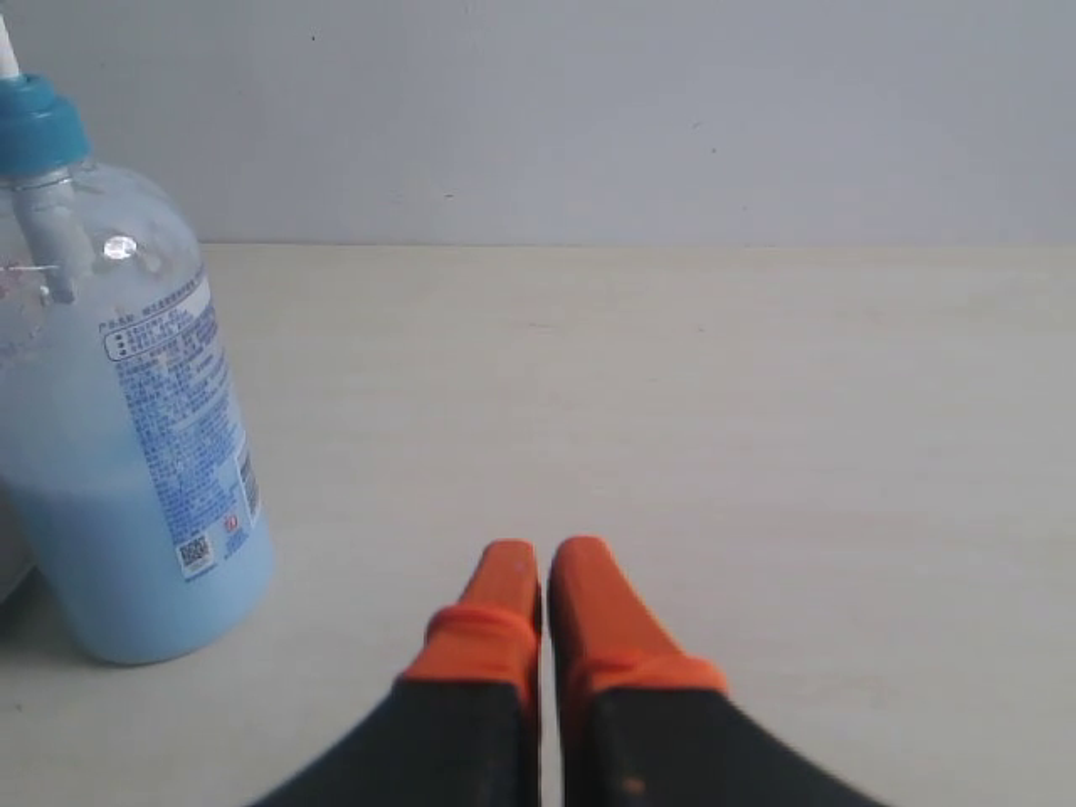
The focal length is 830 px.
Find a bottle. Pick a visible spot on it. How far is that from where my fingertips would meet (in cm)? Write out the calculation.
Where the fingertips would meet: pixel (545, 603), depth ~ 12.0 cm
Bottle: pixel (126, 453), depth ~ 28.5 cm
Ahead = object depth - fingertip depth = 28.5 - 12.0 = 16.5 cm
Right of the fingertips ~ -14.1 cm
Down from the fingertips ~ -0.6 cm
Total distance = sqrt(ahead**2 + right**2 + down**2) = sqrt(16.5**2 + (-14.1)**2 + (-0.6)**2) = 21.7 cm
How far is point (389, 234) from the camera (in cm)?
68.2
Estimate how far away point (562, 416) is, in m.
0.476
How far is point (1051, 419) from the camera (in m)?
0.463
